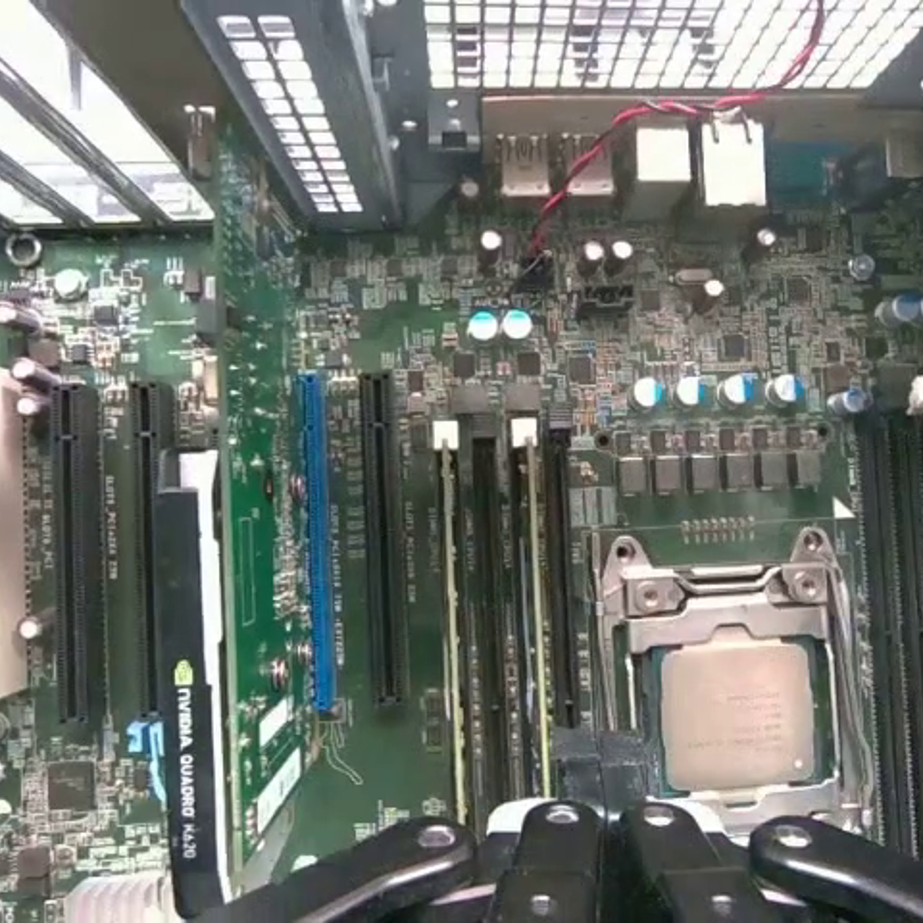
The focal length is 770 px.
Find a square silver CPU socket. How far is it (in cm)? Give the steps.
Position in the image: (735, 697)
Edges: (662, 717), (814, 709)
Size in the image = sqrt((814 - 662)^2 + (717 - 709)^2) = 152 px
Physical size ≈ 4.3 cm
Depth = focal length * physical size / size in the image = 770 * 4.3 / 152 = 21.8 cm
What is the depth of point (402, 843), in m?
0.095
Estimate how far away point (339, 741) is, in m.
0.210
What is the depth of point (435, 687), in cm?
21.3
